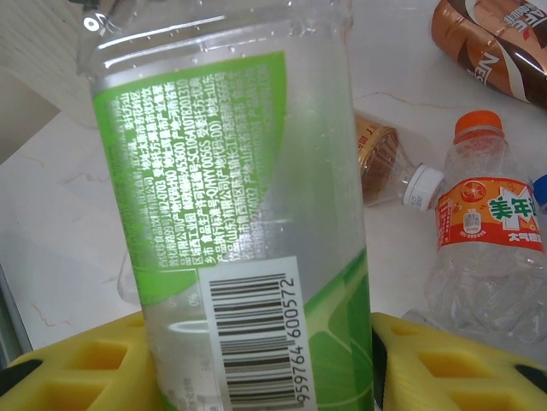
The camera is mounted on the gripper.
Pick the farther one: the point at (x=443, y=165) or the point at (x=26, y=387). Answer: The point at (x=443, y=165).
How far apart, point to point, are the point at (x=443, y=165) and the green label located at (x=248, y=214)? Answer: 26.4 cm.
How much is the distance from the point at (x=370, y=14) to the point at (x=26, y=387)? Answer: 44.8 cm.
In terms of distance to the camera, which is greater: the point at (x=370, y=14) or the green label located at (x=248, y=214)? Answer: The point at (x=370, y=14).
Judging from the image, how far is the point at (x=363, y=62) from the point at (x=513, y=359)? Answer: 35.0 cm.
Which sits further from the lens, the point at (x=363, y=62) or the point at (x=497, y=235)? Answer: The point at (x=363, y=62).
Say the depth of the point at (x=409, y=286). Answer: 23.9 cm.
How far from the camera would you say the point at (x=513, y=359) is? Answer: 6.2 cm.
